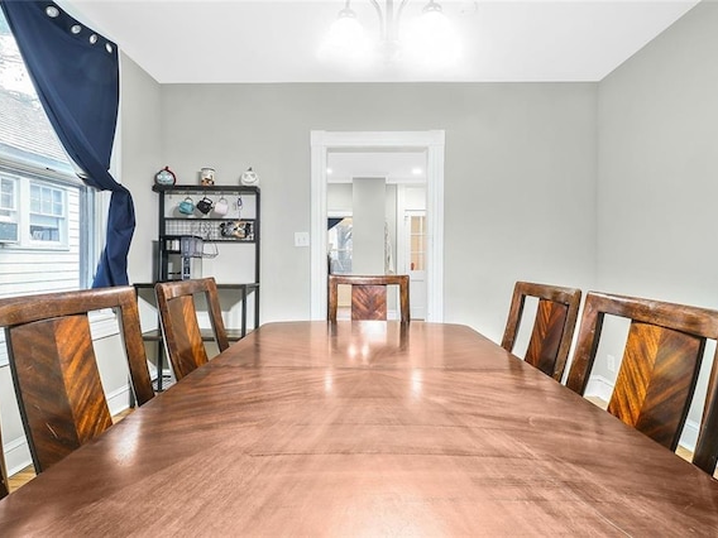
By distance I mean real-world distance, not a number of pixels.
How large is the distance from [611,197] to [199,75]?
10.6 ft

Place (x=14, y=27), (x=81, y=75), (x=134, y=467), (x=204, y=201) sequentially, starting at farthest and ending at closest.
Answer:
(x=204, y=201), (x=81, y=75), (x=14, y=27), (x=134, y=467)

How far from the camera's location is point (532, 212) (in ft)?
10.9

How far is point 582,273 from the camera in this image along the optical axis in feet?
10.9

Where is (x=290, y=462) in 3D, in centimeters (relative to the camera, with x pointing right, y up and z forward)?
(-10, -28, 60)

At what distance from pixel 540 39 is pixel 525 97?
0.66 metres

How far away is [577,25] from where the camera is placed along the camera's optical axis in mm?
2545

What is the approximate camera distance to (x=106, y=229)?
2639mm

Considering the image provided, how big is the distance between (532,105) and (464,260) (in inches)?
52.5

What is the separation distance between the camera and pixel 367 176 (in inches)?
269

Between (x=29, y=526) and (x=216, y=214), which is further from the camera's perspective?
(x=216, y=214)

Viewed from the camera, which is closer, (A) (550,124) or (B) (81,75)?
(B) (81,75)

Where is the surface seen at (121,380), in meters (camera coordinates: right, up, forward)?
(-1.62, -0.77, 2.83)

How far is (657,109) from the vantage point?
2649 millimetres

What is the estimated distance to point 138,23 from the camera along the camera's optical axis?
2.50 m

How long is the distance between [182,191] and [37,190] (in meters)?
1.13

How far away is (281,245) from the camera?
3.34 m

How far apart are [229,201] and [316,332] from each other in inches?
79.4

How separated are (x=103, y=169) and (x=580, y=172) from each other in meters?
3.37

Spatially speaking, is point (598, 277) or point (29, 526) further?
point (598, 277)

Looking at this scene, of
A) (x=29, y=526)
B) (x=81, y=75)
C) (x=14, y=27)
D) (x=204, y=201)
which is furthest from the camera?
(x=204, y=201)

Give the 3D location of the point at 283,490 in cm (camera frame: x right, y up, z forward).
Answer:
(-9, -28, 52)

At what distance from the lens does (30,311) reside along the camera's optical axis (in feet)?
2.57
